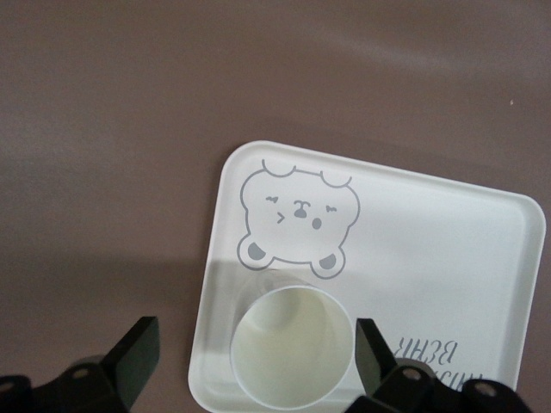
which direction should the robot hand go, and how much, to face the tray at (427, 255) straight on
Give it in metres. -> 0.146 meters right; 0.008 meters up
From the fingertips, how far forward (along the gripper axis) is the tray? Give it in metres. -> 0.140 meters
